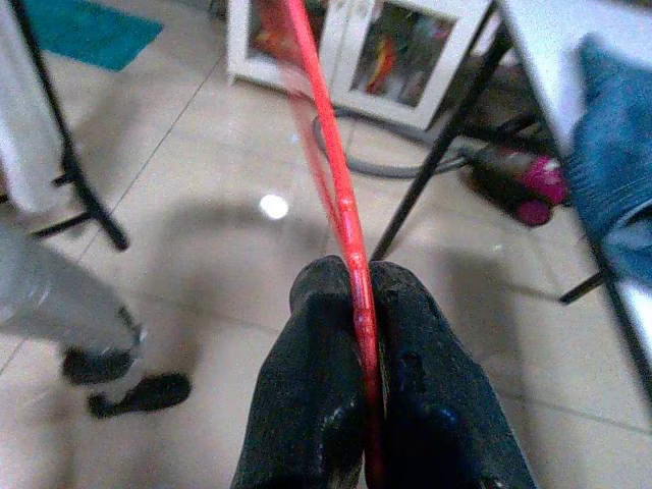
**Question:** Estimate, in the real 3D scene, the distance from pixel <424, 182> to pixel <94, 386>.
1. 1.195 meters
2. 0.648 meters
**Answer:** 2

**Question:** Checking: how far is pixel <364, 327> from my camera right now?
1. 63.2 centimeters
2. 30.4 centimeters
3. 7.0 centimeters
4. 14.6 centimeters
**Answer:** 3

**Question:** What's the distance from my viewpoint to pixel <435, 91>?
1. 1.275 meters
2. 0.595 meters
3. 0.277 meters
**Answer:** 1

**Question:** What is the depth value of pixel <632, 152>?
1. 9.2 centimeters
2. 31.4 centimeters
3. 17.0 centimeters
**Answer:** 2

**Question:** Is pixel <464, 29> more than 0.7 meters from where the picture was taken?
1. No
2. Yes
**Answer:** 2

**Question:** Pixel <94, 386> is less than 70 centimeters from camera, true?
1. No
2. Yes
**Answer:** 2

